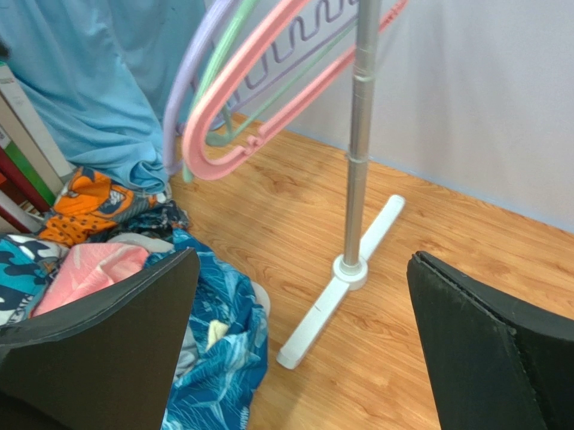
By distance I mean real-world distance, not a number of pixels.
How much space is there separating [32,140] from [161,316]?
0.563 meters

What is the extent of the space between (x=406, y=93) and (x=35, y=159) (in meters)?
0.601

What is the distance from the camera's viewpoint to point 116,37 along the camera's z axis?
2.166ft

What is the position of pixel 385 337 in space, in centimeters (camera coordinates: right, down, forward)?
(14.8, 18.3, 57.2)

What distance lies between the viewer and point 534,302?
598 mm

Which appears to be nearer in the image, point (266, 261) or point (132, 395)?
point (132, 395)

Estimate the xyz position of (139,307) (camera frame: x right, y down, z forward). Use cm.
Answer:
(-3.8, 2.4, 10.0)

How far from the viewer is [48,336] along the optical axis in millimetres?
69

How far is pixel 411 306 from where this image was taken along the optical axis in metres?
0.601

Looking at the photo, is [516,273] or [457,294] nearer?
[457,294]

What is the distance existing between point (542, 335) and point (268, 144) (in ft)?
2.661

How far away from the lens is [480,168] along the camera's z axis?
69.9 centimetres

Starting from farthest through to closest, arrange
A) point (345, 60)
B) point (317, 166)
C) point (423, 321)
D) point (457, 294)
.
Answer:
1. point (317, 166)
2. point (345, 60)
3. point (423, 321)
4. point (457, 294)

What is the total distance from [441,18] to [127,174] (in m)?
0.552

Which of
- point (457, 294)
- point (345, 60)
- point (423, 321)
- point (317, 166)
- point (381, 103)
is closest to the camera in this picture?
point (457, 294)

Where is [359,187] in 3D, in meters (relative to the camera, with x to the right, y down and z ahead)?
(0.090, -0.034, 0.474)

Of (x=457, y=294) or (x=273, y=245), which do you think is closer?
(x=457, y=294)

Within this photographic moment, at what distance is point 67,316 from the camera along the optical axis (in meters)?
0.085

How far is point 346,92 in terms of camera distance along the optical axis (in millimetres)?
730

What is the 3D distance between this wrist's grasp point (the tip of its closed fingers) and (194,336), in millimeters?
367

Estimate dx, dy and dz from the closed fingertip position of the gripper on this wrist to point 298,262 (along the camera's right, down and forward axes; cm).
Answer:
(1.6, 6.4, 51.0)

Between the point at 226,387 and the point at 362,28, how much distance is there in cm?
38.0

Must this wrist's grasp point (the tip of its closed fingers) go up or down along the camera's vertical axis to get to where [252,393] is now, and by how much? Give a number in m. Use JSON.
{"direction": "down", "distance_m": 0.181}

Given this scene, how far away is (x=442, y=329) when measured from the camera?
109mm

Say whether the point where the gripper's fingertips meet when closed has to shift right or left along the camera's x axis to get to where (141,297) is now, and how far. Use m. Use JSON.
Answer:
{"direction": "left", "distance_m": 0.043}

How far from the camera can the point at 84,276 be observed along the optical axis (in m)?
0.512
